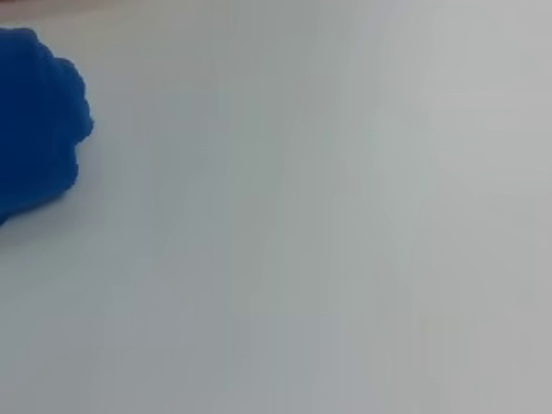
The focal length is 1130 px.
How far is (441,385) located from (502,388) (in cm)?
2.1

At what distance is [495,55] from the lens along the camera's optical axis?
0.480 meters

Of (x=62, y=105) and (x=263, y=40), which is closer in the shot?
(x=62, y=105)

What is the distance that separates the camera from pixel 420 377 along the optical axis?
398mm

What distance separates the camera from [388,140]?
1.488 feet

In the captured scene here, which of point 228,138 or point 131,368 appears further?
point 228,138

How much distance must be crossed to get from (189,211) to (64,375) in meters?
0.080

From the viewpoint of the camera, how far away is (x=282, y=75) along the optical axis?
1.538ft

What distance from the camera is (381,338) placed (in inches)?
15.97

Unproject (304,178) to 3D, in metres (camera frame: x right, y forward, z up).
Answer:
(0.011, 0.441, 0.011)

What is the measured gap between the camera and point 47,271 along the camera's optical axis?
412 millimetres

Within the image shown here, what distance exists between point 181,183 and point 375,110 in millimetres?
86

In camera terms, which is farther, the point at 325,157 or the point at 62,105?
the point at 325,157

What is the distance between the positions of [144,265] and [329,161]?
0.280ft

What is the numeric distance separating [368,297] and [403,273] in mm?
17

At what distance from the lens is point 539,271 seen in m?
0.424

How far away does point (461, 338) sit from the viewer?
1.337 ft

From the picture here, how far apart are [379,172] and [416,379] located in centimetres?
8.7

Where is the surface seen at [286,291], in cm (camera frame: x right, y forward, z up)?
(0.4, 41.3, -3.1)

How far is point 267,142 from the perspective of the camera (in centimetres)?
45.0

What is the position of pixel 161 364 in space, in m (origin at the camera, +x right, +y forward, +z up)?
(-0.040, 0.395, -0.055)
